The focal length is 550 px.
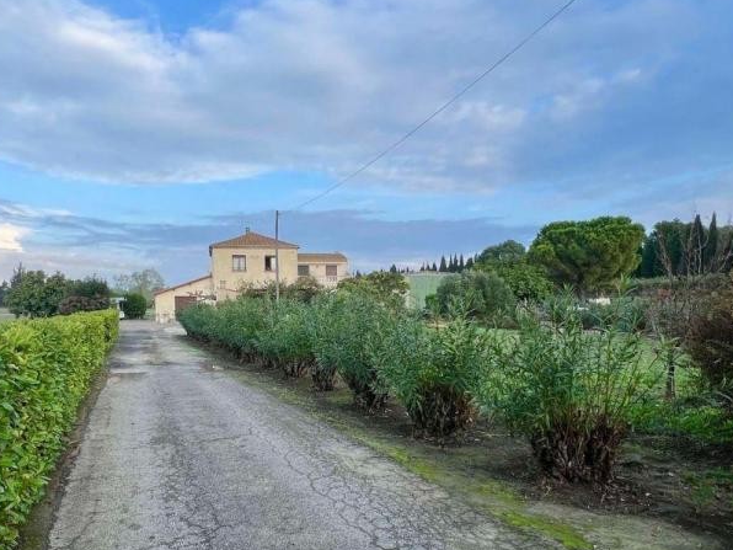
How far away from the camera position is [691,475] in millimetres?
5373

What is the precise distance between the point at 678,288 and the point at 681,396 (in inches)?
124

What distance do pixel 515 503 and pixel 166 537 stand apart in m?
2.85

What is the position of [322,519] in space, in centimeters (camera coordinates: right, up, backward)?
(-35, -193, -413)

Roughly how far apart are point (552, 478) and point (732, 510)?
1.31 meters

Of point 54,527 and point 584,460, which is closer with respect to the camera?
point 54,527

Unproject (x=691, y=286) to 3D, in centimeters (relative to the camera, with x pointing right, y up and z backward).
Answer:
(531, -28, -990)

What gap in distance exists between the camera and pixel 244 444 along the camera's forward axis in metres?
6.52

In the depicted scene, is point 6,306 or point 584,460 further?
point 6,306

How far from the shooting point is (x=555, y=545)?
149 inches

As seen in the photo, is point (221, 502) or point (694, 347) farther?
point (694, 347)

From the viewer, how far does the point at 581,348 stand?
507 cm

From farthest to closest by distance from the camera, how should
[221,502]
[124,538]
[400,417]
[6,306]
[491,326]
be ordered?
[6,306] → [400,417] → [491,326] → [221,502] → [124,538]

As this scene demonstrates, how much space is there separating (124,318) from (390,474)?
216 ft

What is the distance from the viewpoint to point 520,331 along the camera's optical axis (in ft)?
18.5

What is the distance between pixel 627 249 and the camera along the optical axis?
158 feet

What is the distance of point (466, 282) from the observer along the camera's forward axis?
31.2m

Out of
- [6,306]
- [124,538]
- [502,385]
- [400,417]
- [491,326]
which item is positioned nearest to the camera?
[124,538]

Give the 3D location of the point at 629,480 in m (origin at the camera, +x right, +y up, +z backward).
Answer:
(2.39, -1.94, -5.25)

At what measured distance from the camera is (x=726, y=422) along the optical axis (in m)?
6.75

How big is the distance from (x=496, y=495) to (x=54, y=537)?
3.63m

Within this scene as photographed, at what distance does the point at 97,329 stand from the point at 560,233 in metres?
45.6

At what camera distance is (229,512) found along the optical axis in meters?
4.21
